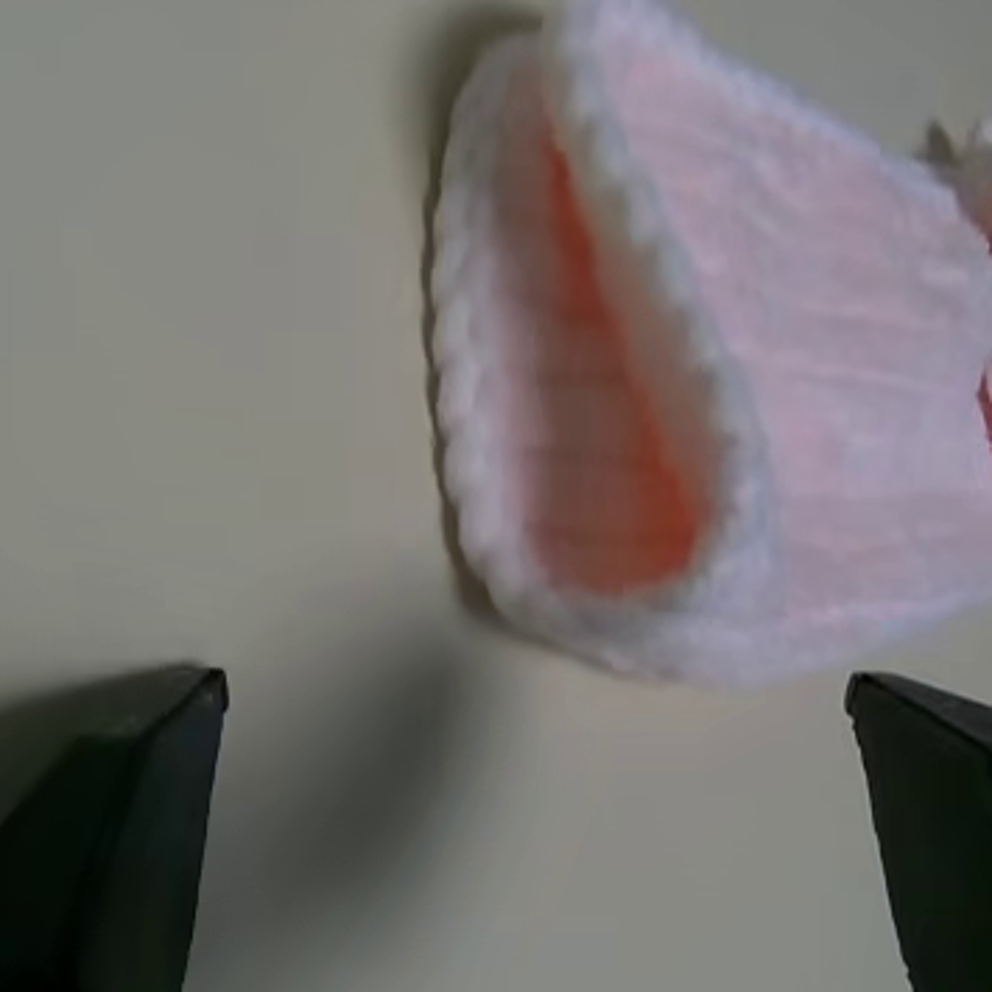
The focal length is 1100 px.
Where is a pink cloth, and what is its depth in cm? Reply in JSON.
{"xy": [686, 470], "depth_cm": 15.1}
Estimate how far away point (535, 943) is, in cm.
16.5
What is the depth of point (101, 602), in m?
0.123
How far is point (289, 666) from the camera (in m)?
0.140
